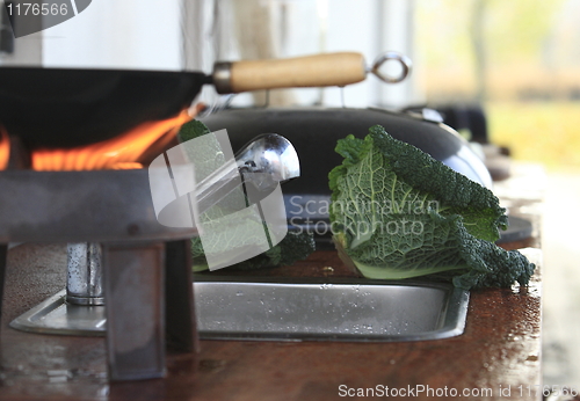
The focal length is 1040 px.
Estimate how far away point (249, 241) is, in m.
1.02
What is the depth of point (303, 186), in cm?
110.8
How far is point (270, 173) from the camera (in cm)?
81.5
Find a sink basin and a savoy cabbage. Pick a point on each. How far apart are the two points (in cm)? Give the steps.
Sink basin: pixel (289, 310), depth ~ 98.3 cm
Savoy cabbage: pixel (418, 218), depth ~ 95.1 cm
Gap across the image ~ 14.7 cm
Depth gap = 98.3 - 95.1 = 3.2 cm
Distance = sqrt(gap across the image**2 + depth gap**2) = sqrt(14.7**2 + 3.2**2) = 15.0 cm
